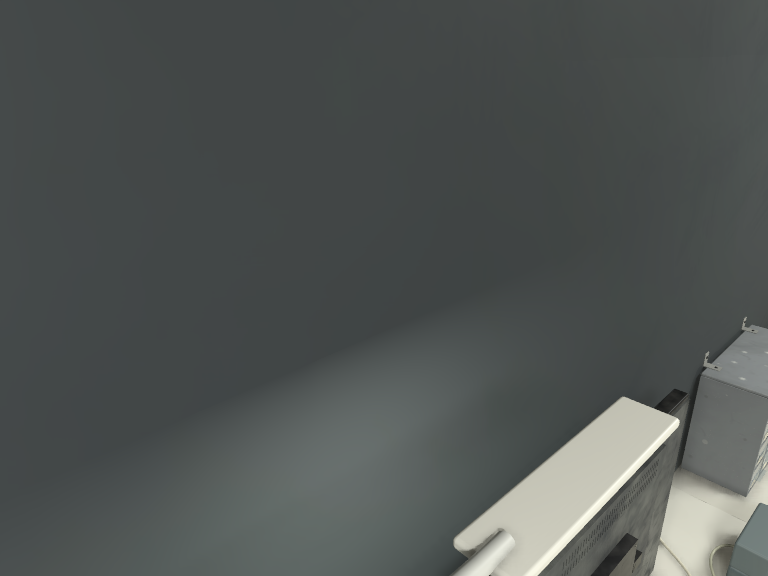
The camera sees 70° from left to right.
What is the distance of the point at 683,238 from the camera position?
1091mm

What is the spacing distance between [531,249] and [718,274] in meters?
0.861

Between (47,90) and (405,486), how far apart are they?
0.538 m

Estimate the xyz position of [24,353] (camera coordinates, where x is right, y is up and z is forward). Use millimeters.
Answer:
(-223, -41, 342)

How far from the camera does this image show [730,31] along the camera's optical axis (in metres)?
0.980

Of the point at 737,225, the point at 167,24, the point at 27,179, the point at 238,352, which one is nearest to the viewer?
the point at 27,179

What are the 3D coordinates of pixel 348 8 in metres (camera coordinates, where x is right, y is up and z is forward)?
(-0.028, 0.221, 0.435)

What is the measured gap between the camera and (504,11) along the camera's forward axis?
0.560 metres

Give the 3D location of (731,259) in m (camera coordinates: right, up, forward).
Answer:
(0.860, 0.071, 1.364)

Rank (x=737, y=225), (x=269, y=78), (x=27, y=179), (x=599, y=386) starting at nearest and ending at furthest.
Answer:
(x=27, y=179), (x=269, y=78), (x=599, y=386), (x=737, y=225)

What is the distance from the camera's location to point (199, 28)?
1.188 ft

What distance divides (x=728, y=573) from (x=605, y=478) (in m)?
1.148

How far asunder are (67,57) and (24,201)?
0.284 ft

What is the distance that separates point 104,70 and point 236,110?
0.089 meters

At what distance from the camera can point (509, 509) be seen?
0.319 m

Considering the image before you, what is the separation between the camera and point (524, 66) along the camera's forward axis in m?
0.606

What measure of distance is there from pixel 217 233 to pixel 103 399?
14.0 cm

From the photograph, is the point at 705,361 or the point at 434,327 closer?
the point at 434,327

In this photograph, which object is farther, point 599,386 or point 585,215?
point 599,386

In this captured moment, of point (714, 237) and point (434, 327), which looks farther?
point (714, 237)

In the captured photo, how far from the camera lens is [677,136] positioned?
0.941 meters

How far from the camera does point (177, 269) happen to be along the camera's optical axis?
0.395 m

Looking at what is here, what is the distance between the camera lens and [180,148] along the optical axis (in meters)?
0.374
